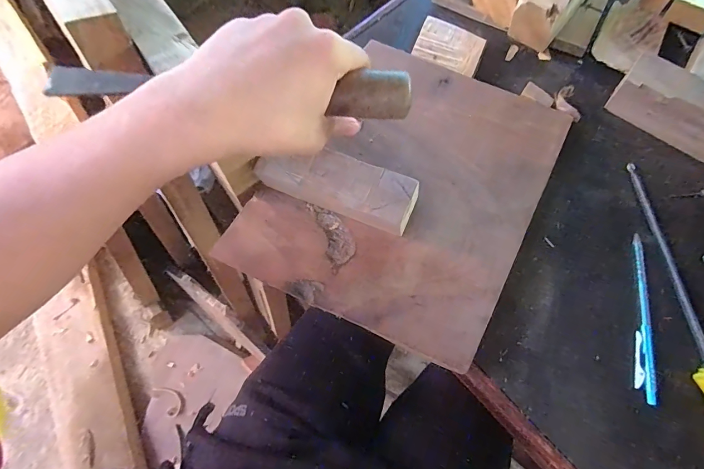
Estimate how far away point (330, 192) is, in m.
0.30
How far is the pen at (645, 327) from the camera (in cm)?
31.9
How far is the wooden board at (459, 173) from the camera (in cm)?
33.8
